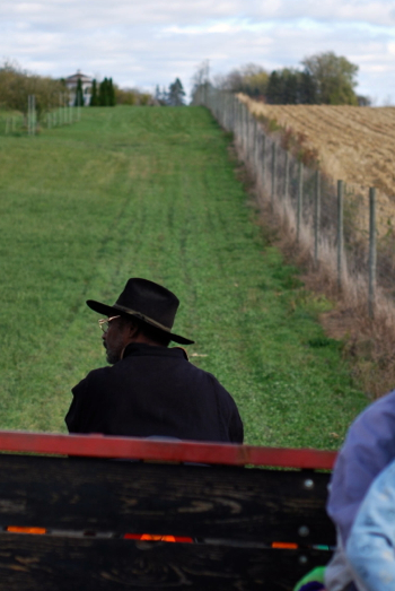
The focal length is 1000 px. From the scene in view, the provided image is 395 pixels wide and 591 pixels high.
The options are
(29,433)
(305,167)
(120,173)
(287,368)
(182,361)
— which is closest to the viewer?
(29,433)

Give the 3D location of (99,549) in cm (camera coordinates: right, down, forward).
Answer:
(-26, 69, 271)

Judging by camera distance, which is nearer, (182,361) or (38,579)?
(38,579)

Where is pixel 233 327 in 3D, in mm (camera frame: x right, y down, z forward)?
(466, 413, 13119)

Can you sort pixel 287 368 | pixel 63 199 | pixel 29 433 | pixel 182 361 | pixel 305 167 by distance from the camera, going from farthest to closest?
pixel 63 199, pixel 305 167, pixel 287 368, pixel 182 361, pixel 29 433

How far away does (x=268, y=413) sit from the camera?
8.83 meters

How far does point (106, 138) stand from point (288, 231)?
117 feet

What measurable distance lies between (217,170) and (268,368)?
27383 mm

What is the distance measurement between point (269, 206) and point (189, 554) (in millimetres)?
22689

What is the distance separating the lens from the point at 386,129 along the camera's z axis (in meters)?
47.6

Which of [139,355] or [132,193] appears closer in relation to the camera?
[139,355]

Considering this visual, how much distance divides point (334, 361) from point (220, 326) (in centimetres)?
266

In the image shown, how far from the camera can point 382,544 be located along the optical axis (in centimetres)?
218

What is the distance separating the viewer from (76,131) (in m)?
60.1

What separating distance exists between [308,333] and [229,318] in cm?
176

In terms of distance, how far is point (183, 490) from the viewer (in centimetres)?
272

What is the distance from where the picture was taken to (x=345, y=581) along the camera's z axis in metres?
2.36

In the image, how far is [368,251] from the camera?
12.7 meters

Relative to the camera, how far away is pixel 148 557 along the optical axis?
272cm

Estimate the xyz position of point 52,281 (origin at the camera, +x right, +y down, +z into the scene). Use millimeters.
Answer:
(-2371, -222, 16248)

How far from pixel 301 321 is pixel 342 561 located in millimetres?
10682

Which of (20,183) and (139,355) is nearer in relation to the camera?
(139,355)

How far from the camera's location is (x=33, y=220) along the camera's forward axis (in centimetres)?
2462
